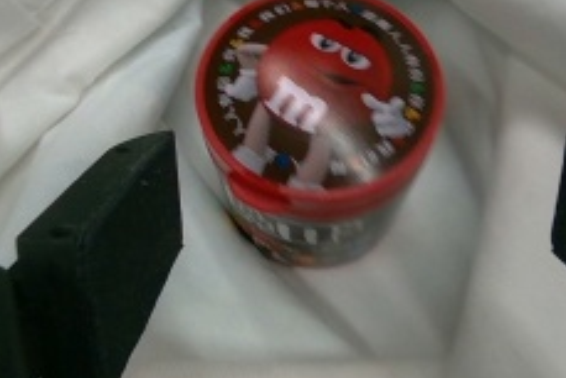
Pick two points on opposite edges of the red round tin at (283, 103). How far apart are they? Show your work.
Physical span ≈ 6.1 cm
Endpoints: (201, 57), (411, 177)
Span in the image = √((411 − 201)² + (177 − 57)²) = 242 px
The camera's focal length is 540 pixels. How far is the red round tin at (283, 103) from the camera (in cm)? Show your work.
Distance = focal length × physical span ÷ span in the image = 540 × 6.1 ÷ 242 = 13.6 cm
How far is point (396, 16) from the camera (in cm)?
14.6
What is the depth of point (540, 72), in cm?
17.9
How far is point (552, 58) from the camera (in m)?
0.161
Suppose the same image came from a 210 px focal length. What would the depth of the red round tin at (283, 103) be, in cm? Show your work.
Distance = focal length × physical span ÷ span in the image = 210 × 6.1 ÷ 242 = 5.3 cm
